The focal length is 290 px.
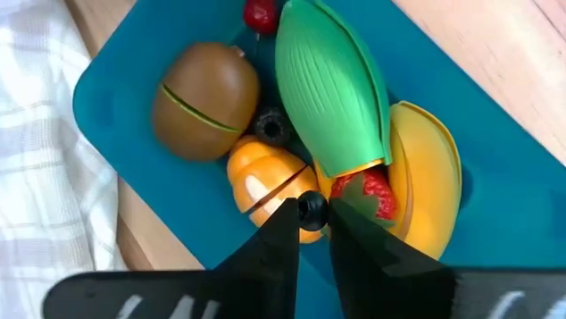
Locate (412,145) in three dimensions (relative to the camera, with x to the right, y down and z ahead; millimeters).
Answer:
(61, -7, 137)

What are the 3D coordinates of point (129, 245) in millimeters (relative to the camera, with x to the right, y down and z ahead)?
(-112, 62, 211)

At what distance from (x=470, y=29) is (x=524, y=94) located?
1.76 inches

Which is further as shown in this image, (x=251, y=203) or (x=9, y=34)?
(x=9, y=34)

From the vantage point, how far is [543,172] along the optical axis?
0.334 ft

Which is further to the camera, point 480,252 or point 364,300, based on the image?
point 480,252

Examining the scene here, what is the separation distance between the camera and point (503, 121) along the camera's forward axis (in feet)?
0.318

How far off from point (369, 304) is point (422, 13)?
0.157 metres

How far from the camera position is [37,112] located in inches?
7.27

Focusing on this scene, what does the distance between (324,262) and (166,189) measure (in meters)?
0.104

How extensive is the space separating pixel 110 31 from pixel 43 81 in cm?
5.3

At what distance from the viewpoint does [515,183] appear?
0.121 m

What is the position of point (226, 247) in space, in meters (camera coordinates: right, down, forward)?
(-0.028, 0.043, 0.143)

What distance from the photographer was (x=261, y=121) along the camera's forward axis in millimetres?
154

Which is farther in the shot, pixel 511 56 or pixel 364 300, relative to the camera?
pixel 511 56

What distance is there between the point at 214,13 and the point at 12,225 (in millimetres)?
198

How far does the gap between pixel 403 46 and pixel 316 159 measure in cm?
6.1

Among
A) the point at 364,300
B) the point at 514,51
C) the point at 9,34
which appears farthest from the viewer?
the point at 9,34

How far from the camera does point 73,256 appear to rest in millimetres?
189

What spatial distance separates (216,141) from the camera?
15.0 centimetres

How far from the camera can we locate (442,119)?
5.25 inches

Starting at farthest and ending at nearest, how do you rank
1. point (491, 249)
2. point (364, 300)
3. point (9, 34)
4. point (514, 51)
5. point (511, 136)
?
point (9, 34)
point (514, 51)
point (491, 249)
point (511, 136)
point (364, 300)

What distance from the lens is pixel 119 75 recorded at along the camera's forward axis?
137 mm
